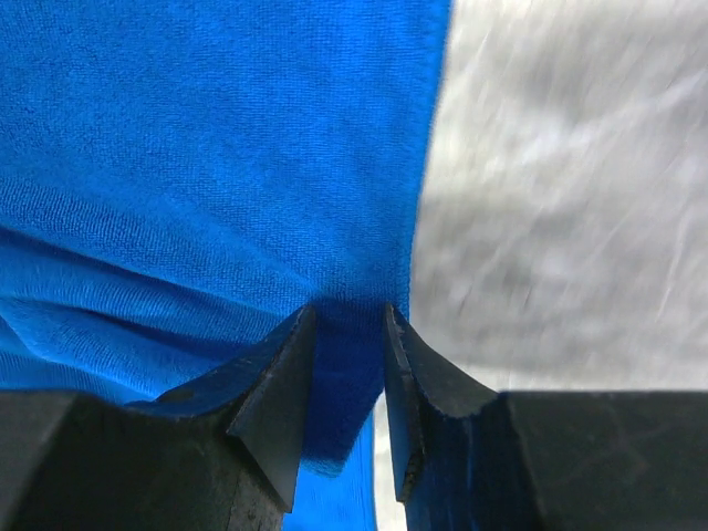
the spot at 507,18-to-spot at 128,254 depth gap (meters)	0.04
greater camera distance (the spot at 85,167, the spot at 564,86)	spot at 85,167
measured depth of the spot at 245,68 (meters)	0.12
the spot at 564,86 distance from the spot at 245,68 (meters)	0.09
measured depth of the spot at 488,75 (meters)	0.11
